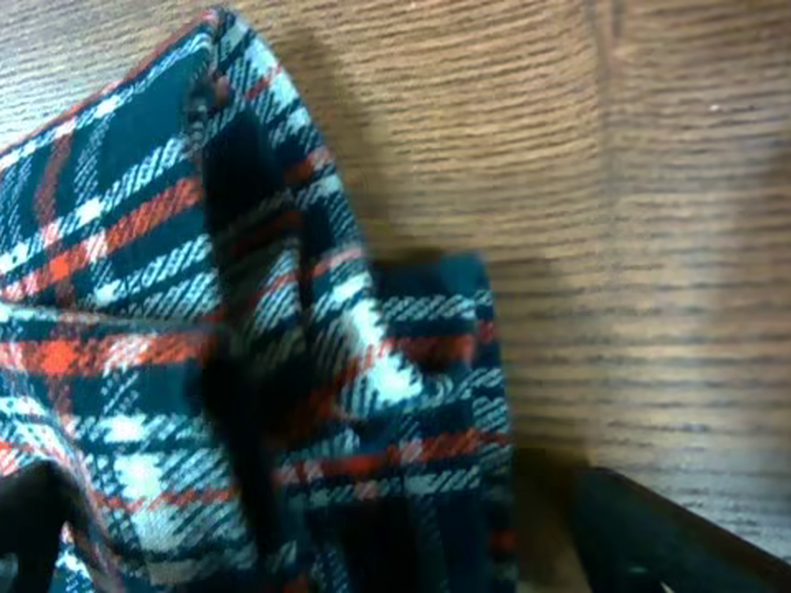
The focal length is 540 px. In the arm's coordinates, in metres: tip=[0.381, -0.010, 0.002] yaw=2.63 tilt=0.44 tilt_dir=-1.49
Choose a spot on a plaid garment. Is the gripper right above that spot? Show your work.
Plaid garment: at (139, 252)
Spot straight below the gripper: (327, 491)
Error right in the picture ≈ -0.027 m
Error up in the picture ≈ 0.042 m
Picture right, in the arm's axes = (cos(yaw), sin(yaw)) = (cos(2.63), sin(2.63)) = (-0.872, 0.490)
Picture up, in the arm's axes = (-sin(yaw), cos(yaw)) = (-0.490, -0.872)
Move = error right × picture right + error up × picture up = -0.027 × (-0.872, 0.490) + 0.042 × (-0.490, -0.872) = (0.003, -0.050) m
Goal = tip + move = (0.381, -0.010) + (0.003, -0.050) = (0.384, -0.060) m
Distance to move = √(0.003² + (-0.050)²) = 0.050 m
Lined up (within 0.02 m)? 0.050 ≥ 0.02, so no
